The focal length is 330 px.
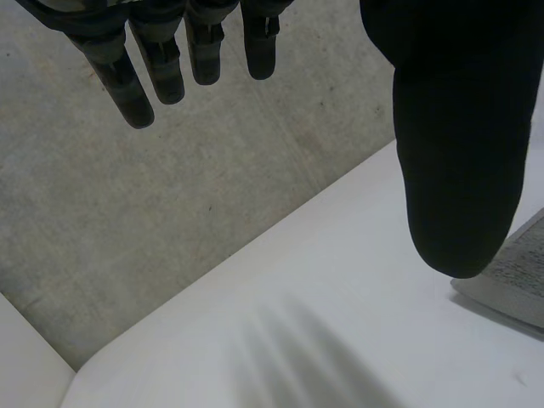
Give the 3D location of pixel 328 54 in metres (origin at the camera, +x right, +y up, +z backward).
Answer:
(0.114, 0.313, -0.682)

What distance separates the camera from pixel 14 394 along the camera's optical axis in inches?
17.02

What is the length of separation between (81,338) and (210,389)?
0.395 m

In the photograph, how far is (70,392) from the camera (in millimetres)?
507

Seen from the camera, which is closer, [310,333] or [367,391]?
[367,391]

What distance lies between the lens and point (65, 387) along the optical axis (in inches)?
20.58

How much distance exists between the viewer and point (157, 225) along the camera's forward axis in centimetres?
61.2

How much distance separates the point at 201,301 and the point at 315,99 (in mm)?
449

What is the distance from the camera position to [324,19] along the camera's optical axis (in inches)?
26.49

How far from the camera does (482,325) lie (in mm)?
228

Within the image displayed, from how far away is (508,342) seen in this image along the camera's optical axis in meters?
0.208

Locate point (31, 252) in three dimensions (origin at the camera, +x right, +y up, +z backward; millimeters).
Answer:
(-407, -78, -557)

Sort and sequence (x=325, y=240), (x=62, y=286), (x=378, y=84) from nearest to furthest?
(x=325, y=240), (x=62, y=286), (x=378, y=84)

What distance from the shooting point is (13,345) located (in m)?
0.485

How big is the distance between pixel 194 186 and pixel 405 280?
1.411ft

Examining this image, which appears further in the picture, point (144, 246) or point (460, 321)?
point (144, 246)

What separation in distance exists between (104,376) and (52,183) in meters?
0.323

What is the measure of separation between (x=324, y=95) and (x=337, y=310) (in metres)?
0.494

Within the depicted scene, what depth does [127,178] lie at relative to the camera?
590mm

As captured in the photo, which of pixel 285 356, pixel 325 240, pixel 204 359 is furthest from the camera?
pixel 325 240

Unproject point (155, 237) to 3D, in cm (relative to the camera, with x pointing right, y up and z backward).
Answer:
(-21.6, -5.7, -61.2)

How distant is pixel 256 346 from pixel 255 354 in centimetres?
1.1

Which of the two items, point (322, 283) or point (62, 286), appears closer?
point (322, 283)
